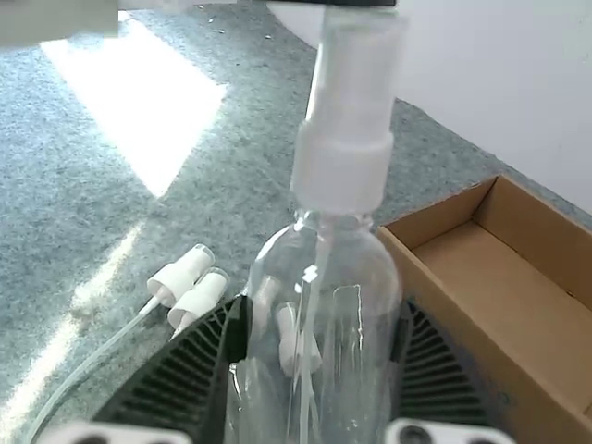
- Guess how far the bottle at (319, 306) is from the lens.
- About 10.7 centimeters.
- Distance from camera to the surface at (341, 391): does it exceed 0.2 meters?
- No.
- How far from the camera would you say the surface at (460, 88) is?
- About 49.8 centimeters.
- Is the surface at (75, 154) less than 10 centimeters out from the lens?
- No.
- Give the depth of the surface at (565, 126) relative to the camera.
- About 43.2 centimeters.
